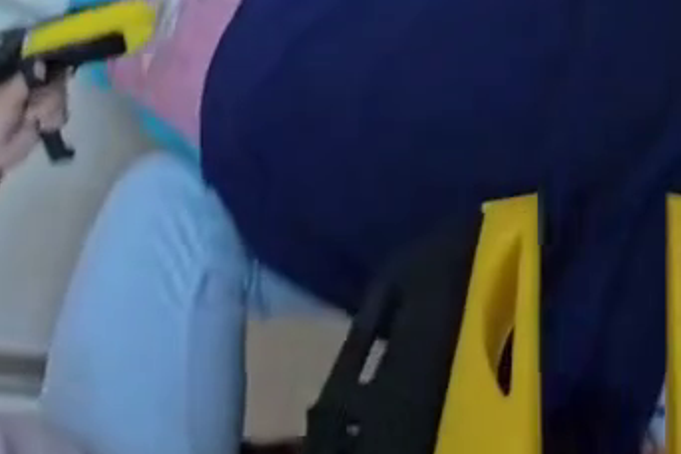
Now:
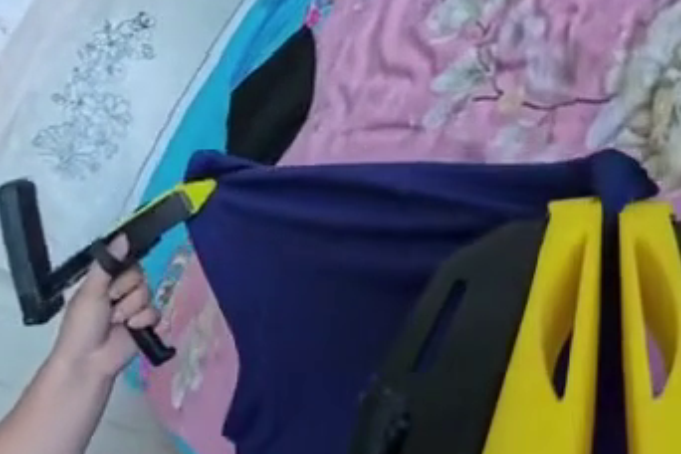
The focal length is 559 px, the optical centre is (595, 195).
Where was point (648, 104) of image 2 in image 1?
out of view
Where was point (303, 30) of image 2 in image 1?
out of view
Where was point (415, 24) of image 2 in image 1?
out of view
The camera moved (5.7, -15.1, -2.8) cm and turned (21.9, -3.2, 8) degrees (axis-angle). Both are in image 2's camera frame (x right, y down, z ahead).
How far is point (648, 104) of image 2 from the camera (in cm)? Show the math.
Match in image 1: out of view, so can't triangulate
Estimated depth ~ 41.3 cm
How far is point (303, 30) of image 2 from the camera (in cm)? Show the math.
Match in image 1: out of view, so can't triangulate
Estimated depth ~ 90.6 cm
